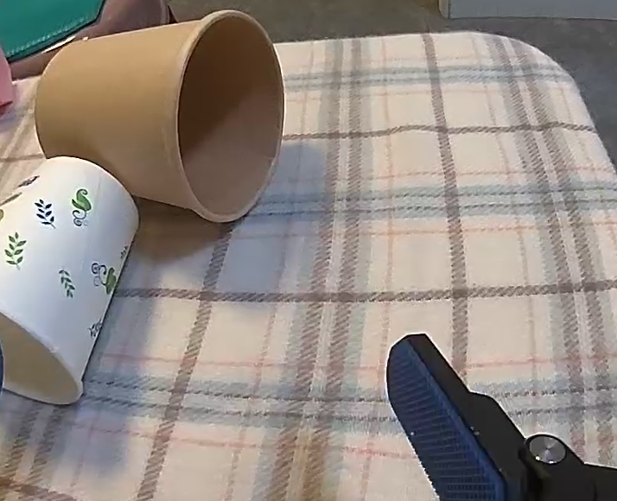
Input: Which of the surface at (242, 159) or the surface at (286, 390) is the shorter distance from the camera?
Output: surface at (286, 390)
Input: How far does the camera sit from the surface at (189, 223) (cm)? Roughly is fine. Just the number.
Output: 24
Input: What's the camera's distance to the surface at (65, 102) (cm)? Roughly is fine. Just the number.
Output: 20
